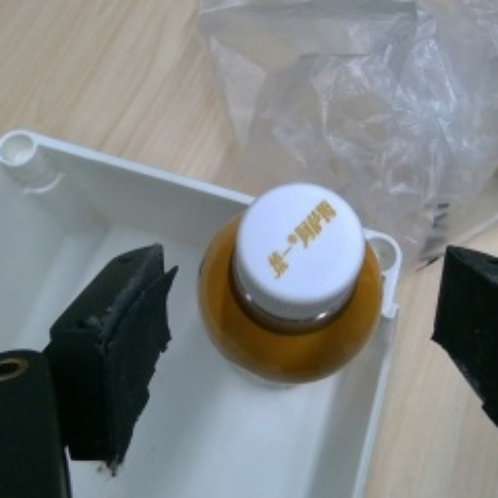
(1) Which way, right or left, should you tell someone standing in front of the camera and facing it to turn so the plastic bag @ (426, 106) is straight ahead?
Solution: left
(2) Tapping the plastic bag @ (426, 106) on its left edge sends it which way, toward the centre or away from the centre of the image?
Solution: away from the centre
